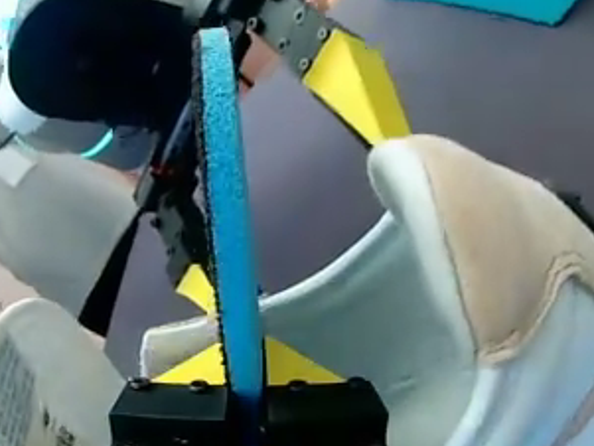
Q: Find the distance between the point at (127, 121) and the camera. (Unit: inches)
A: 7.4 inches
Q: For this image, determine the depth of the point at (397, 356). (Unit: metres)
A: 0.137 metres
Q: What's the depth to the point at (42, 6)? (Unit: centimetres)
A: 12.4 centimetres
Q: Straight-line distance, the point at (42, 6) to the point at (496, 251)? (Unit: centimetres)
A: 17.0 centimetres
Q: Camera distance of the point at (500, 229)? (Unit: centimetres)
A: 7.3 centimetres
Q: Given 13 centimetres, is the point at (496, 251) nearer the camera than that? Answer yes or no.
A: yes
